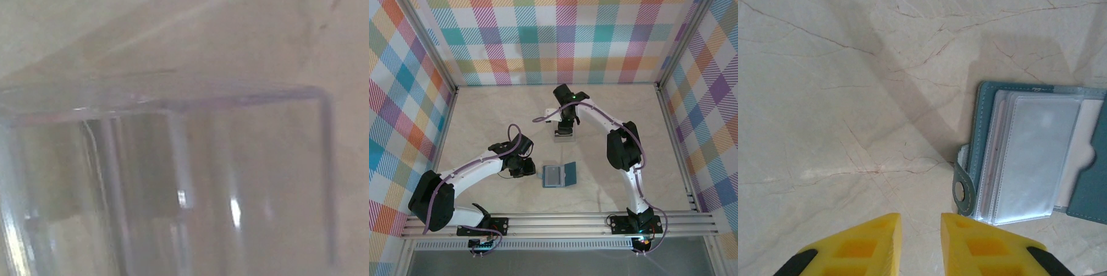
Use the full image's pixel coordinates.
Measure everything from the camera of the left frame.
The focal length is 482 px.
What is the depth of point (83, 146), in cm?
15.0
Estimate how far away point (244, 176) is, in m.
0.169
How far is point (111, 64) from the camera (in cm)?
14.7
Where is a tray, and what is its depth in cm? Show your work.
Position in the image: (221, 222)
Edge pixels: (9, 268), (337, 252)
Apparent size = √((337 - 9)² + (268 - 252)²) = 328 px
Real size ≈ 11.6 cm
Depth = focal length · real size / apparent size = 482 · 11.6 / 328 = 17.0 cm
